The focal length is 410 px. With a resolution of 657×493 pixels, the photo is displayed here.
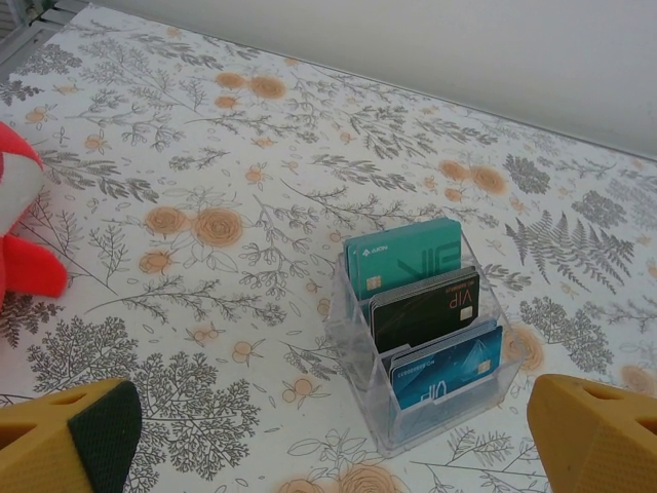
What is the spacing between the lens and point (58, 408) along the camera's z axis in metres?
0.076

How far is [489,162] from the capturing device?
1.508 ft

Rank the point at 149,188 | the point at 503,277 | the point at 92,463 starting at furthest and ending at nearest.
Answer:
the point at 503,277 > the point at 149,188 > the point at 92,463

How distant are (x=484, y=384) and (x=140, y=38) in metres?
0.487

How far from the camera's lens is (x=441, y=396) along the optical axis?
24.5cm

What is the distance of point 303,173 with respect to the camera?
0.384 meters

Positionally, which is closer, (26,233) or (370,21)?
(26,233)

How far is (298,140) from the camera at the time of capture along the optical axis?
1.342 ft

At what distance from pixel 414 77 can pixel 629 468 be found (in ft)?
1.877

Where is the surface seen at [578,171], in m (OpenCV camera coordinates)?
(0.312, -0.093, 0.491)

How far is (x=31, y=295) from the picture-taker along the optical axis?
0.863ft

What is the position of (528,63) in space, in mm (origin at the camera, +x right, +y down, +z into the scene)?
(269, -242, 528)

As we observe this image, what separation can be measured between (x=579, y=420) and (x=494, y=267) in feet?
1.023

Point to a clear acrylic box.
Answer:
[426, 329]

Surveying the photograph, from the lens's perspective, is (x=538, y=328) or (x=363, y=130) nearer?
(x=538, y=328)

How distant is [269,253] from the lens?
324 mm

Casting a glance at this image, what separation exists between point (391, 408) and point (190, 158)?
269 millimetres

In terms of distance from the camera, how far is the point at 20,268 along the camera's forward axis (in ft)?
0.813
